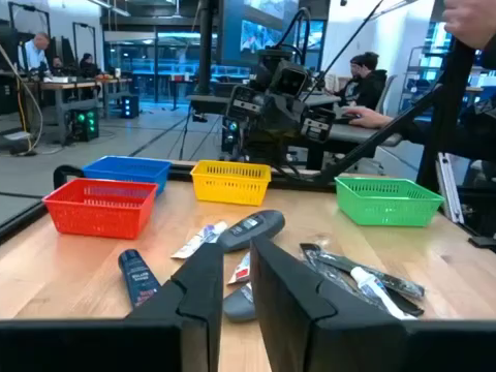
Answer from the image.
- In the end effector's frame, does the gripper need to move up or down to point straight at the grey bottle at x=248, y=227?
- Down
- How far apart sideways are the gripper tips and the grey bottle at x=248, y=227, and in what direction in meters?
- Right: 0.057 m
